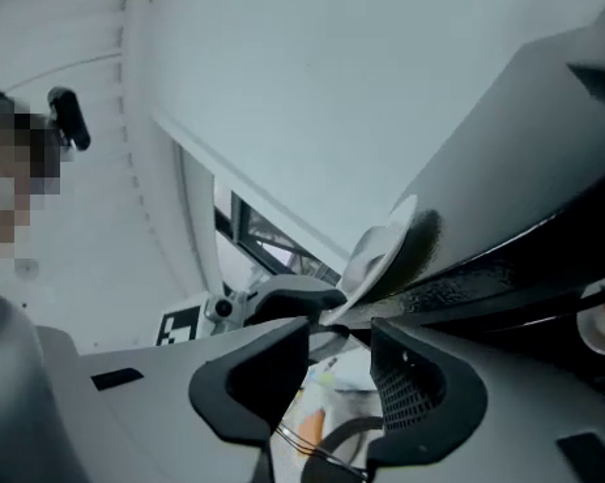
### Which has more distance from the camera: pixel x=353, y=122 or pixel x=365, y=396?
Pixel x=365, y=396.

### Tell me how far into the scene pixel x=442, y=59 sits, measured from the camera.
240 millimetres.

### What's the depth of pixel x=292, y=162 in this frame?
633 millimetres.

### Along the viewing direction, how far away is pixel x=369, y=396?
1492 millimetres.

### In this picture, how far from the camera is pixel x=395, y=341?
76 millimetres.

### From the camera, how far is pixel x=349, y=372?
1630 millimetres.

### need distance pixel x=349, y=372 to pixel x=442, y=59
2121 millimetres.

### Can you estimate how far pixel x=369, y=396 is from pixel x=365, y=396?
46 millimetres.

